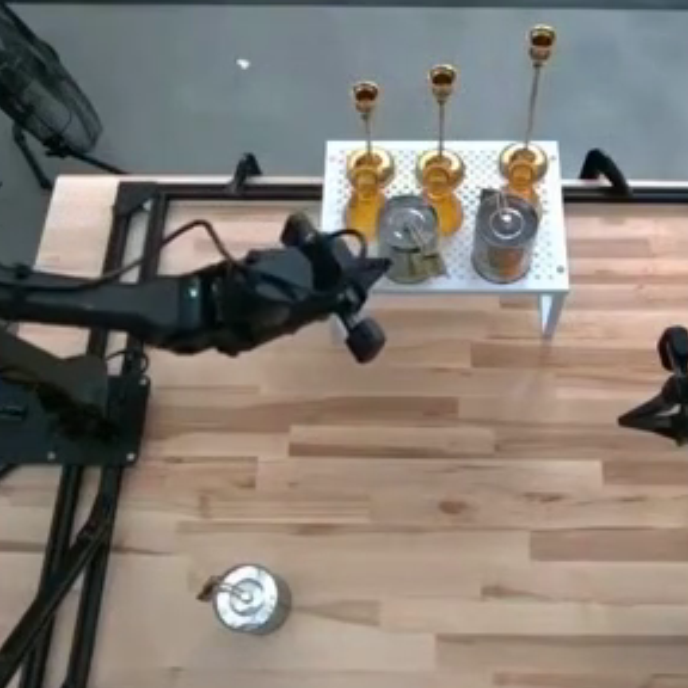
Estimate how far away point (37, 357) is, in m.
0.84
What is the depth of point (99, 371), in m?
0.93
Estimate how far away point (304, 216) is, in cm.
85.2
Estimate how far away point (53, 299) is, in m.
0.70
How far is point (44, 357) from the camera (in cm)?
85.7
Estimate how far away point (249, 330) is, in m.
0.78
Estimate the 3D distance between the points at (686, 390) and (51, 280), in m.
0.68
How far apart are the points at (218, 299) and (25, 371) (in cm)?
25.0
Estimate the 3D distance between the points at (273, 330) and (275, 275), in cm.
9.2
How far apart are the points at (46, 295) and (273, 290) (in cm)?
20.5
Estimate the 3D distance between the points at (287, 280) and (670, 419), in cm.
45.6
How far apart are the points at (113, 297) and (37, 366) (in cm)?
19.0
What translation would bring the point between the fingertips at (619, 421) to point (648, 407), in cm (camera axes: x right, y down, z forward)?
3.1, -1.8, -0.8
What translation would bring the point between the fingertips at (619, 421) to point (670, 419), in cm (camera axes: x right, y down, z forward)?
5.2, -0.5, -1.9
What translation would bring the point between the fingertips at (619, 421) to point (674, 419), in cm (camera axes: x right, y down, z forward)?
5.6, -0.6, -2.3
